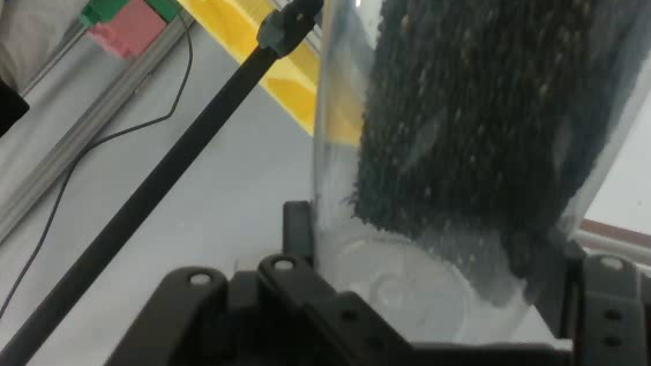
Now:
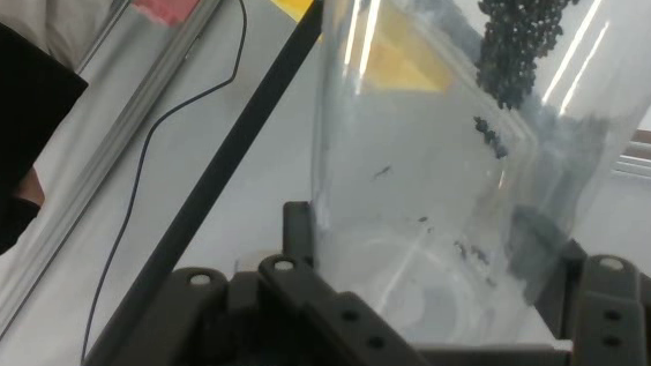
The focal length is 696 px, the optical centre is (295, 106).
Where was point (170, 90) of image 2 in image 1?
[115, 122]
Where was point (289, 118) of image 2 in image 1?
[229, 162]
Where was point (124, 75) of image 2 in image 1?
[70, 102]
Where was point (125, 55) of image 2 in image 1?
[74, 82]
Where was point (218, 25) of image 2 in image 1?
[173, 63]
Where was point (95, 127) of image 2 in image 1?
[33, 151]
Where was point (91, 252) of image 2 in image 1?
[10, 279]
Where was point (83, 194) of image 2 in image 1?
[10, 218]
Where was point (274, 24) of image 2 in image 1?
[227, 68]
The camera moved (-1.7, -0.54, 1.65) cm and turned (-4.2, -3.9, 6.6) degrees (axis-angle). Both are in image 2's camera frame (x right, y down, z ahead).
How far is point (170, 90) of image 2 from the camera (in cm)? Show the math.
In image 1: (115, 122)
Lens distortion: small
Without the rotation = (115, 122) rotated by (4.2, 3.9, -6.6) degrees = (165, 89)
Parallax in x = 165 - 170 = -5 px, too small to triangulate
Estimated depth ≈ 242.2 cm
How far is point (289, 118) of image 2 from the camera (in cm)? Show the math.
In image 1: (229, 162)
Lens distortion: small
Without the rotation = (229, 162) rotated by (4.2, 3.9, -6.6) degrees = (281, 115)
Parallax in x = 281 - 289 = -8 px, too small to triangulate
Estimated depth ≈ 163.1 cm
